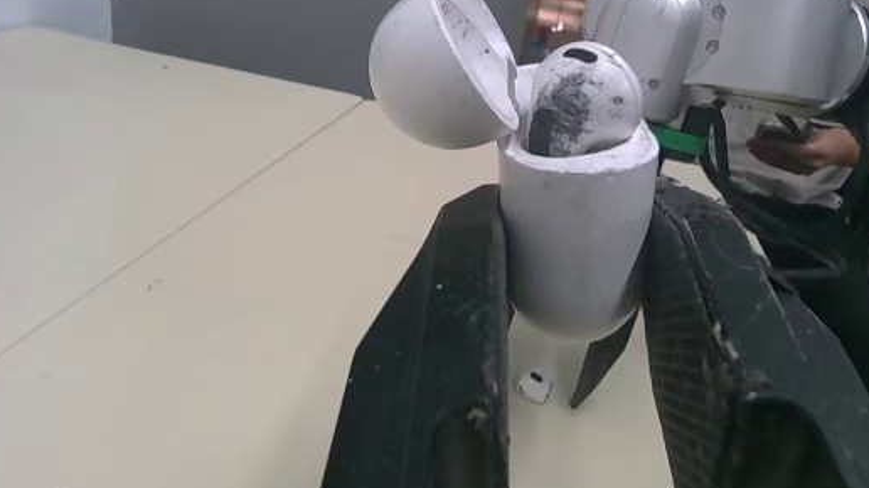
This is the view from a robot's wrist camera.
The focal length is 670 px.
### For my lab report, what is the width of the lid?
18 mm.

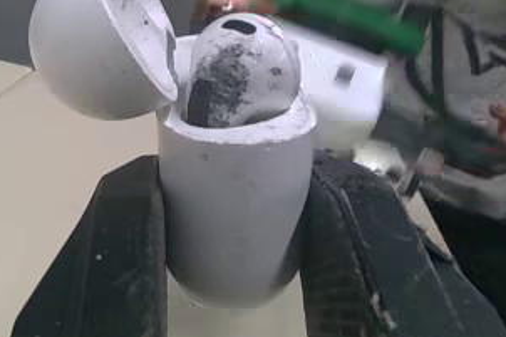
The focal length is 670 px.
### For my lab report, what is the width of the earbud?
14 mm.

